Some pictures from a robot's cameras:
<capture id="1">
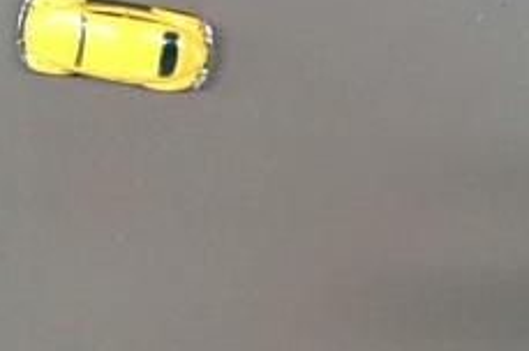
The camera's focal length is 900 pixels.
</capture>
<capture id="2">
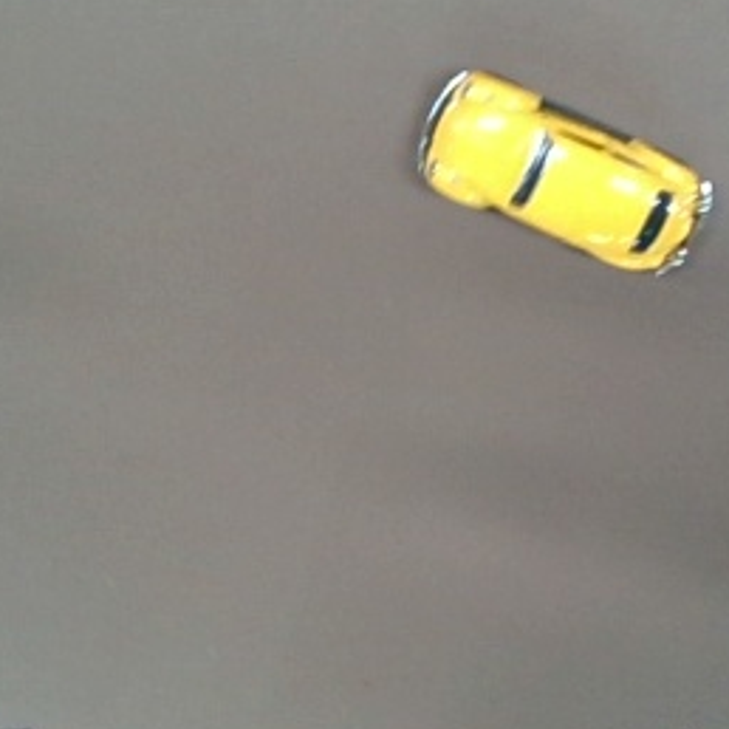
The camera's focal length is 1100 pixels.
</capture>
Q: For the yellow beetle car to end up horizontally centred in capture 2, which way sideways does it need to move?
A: left
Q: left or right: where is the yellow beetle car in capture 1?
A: left
